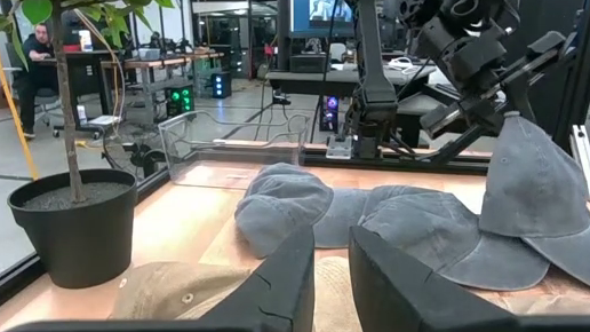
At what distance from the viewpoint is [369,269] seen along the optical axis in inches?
3.21

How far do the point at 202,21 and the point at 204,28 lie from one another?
0.076 meters

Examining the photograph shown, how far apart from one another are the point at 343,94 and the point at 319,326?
83.8cm

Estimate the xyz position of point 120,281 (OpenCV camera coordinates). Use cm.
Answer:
(-18.7, 12.3, 39.1)

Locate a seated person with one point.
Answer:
(36, 60)

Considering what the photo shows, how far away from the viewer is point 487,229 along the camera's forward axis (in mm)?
415

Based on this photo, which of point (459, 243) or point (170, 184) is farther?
point (170, 184)

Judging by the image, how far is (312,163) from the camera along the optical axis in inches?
30.37

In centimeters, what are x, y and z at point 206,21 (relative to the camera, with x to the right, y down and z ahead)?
(-104.5, -170.2, 436.3)

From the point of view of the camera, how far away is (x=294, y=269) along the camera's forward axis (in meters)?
0.076

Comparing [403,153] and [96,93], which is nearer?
[403,153]

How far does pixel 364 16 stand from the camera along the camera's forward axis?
719 millimetres

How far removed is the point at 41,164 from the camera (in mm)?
3089

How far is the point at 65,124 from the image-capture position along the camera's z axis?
14.35 inches

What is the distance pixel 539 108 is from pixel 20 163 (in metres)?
3.801

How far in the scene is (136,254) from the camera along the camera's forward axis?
44.0 centimetres

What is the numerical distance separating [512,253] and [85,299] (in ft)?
1.478

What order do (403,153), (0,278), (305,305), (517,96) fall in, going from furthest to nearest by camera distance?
(403,153) > (517,96) > (0,278) > (305,305)
